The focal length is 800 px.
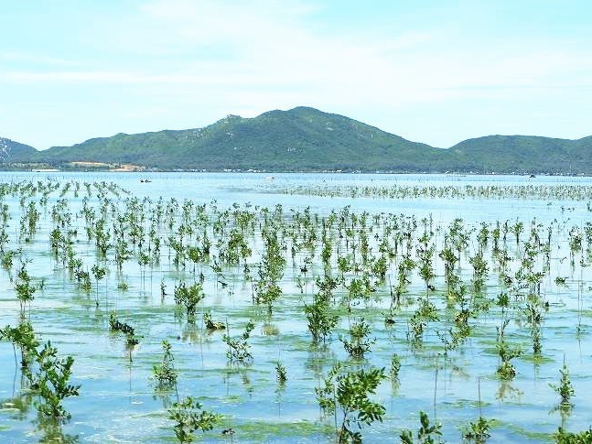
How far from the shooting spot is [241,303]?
2351 centimetres

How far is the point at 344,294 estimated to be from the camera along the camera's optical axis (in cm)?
2488

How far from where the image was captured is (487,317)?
71.0 feet

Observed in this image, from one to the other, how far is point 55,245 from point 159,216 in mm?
19800

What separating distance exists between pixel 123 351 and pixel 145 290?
26.8ft

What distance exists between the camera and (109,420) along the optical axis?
43.3ft

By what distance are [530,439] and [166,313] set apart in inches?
462

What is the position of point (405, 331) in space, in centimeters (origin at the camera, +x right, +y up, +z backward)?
(270, -270, -1959)

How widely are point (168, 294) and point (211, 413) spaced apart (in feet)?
39.5

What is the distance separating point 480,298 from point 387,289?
330 cm

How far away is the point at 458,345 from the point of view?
1835 cm

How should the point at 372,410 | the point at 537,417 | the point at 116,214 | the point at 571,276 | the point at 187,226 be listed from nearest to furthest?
the point at 372,410, the point at 537,417, the point at 571,276, the point at 187,226, the point at 116,214

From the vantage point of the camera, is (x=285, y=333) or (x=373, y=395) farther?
(x=285, y=333)

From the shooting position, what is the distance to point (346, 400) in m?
11.6

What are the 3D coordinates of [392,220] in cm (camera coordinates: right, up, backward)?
(625, 12, -5194)

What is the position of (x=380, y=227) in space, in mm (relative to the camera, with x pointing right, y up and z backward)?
(5114, -334, -48461)

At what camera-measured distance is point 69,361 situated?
13662 millimetres

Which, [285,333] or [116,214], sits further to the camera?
[116,214]

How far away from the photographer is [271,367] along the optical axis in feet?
54.1

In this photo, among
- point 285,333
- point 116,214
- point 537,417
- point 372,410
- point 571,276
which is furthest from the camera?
point 116,214

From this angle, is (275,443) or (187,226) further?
(187,226)

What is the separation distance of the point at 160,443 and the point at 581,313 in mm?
14095

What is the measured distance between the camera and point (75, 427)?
42.4 feet
